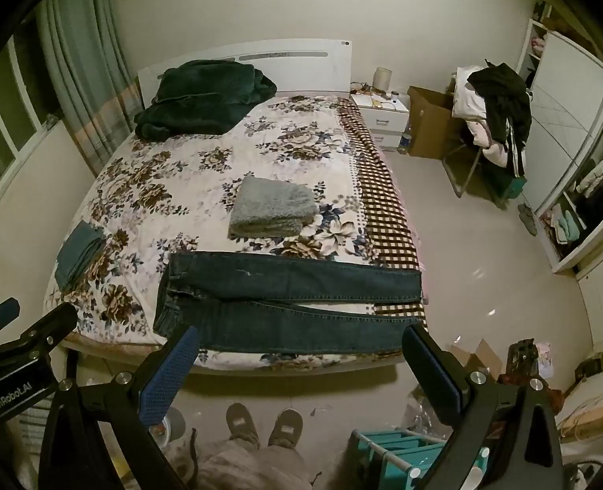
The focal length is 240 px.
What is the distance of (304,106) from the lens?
4.841ft

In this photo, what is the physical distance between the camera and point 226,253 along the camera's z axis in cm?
79.9

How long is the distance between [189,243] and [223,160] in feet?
1.649

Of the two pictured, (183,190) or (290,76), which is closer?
(183,190)

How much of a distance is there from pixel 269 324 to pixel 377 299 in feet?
1.143

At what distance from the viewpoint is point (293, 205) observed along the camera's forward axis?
2.682 feet

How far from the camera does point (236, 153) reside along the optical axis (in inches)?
45.25

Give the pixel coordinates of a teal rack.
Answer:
(400,457)

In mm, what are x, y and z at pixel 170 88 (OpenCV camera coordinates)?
(-878, -1067, 1195)

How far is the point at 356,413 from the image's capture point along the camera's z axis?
0.887 m

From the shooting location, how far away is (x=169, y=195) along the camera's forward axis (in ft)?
3.203

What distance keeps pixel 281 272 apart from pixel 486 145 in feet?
5.492

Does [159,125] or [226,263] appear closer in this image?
[226,263]

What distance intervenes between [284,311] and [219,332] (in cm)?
21.7

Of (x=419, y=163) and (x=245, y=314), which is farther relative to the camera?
(x=419, y=163)

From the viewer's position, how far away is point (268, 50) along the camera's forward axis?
1416mm

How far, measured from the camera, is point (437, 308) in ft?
3.922

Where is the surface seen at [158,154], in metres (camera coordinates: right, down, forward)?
(-0.845, -0.545, 1.170)
